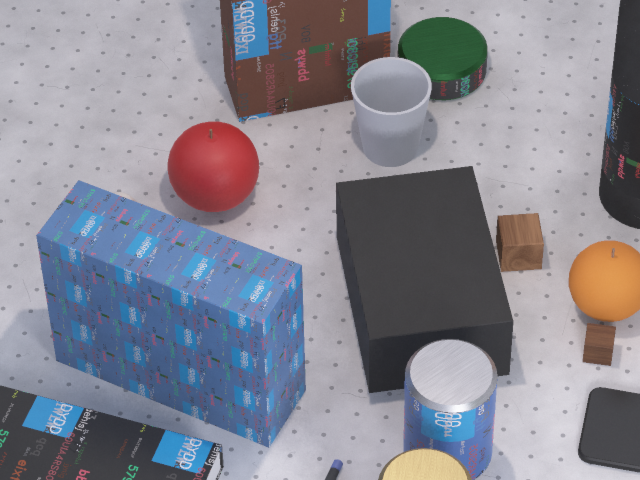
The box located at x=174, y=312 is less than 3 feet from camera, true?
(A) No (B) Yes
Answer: A
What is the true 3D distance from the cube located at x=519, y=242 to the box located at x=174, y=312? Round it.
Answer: 1 foot.
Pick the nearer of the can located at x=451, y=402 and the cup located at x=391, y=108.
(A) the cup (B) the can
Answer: B
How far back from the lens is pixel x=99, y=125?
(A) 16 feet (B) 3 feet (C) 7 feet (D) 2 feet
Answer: C
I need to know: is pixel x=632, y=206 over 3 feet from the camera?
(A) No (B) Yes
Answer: B
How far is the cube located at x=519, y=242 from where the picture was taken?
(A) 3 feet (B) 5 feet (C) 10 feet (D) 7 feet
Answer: D
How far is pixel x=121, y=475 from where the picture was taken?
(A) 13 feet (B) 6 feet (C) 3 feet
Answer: B
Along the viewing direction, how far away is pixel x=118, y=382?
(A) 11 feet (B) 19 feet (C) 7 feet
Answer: C
